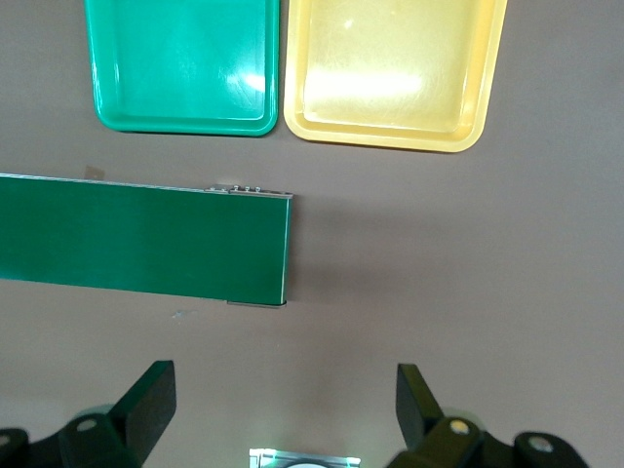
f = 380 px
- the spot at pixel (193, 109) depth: 53.1 centimeters
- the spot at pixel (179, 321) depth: 61.6 centimeters
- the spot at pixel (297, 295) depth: 59.3 centimeters
